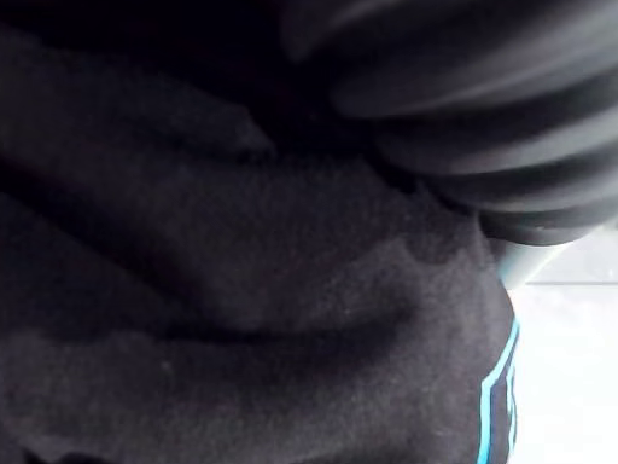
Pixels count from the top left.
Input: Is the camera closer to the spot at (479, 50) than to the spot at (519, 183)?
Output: no
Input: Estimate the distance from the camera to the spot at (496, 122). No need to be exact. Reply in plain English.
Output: It's about 8 cm away.
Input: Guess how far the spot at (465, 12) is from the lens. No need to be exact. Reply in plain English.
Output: About 7 cm from the camera.
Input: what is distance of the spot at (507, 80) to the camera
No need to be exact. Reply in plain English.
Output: 8 cm from the camera.
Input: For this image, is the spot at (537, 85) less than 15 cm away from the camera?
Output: yes
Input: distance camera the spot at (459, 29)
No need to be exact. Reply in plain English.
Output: 7 cm, roughly.
